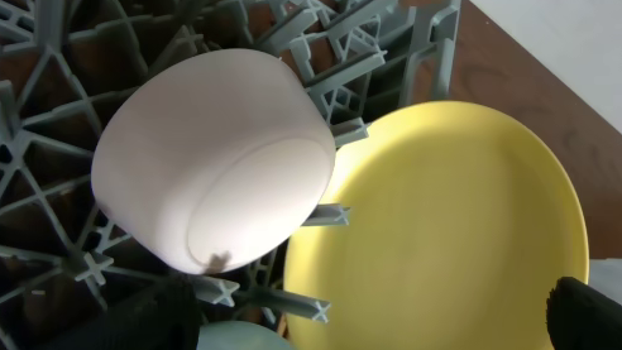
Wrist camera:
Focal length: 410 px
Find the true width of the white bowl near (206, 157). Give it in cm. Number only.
10.1
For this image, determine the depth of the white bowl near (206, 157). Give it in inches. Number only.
6.4
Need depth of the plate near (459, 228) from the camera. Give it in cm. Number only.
24.5
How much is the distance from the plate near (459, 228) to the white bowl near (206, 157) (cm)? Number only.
15.0
